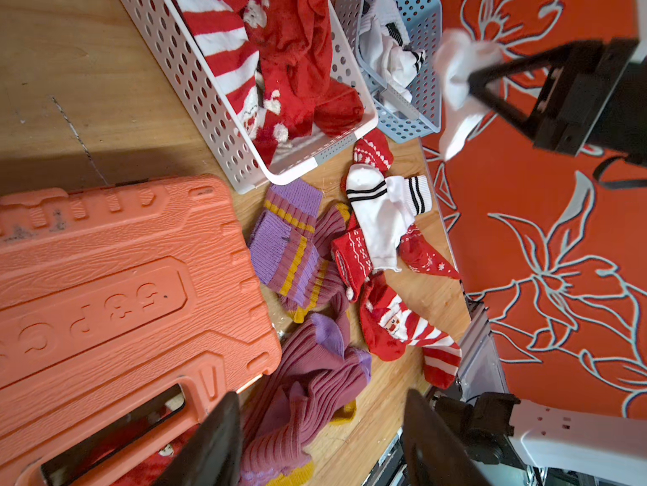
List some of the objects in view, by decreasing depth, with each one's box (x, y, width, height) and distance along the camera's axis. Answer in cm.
- blue plastic basket: [335, 0, 107, 143], 58.5 cm
- red sock: [353, 129, 41, 45], 48.3 cm
- red sock: [398, 225, 63, 54], 48.2 cm
- red sock: [359, 274, 47, 88], 42.9 cm
- red sock: [360, 273, 101, 116], 42.9 cm
- red sock: [331, 221, 41, 81], 40.3 cm
- red sock: [313, 79, 51, 58], 38.8 cm
- purple striped sock: [266, 179, 57, 60], 38.1 cm
- red sock: [250, 60, 65, 105], 34.2 cm
- purple striped sock: [249, 210, 43, 75], 33.4 cm
- red sock: [247, 0, 85, 100], 29.1 cm
- red striped sock: [176, 0, 83, 128], 25.3 cm
- white plastic basket: [121, 0, 257, 194], 25.2 cm

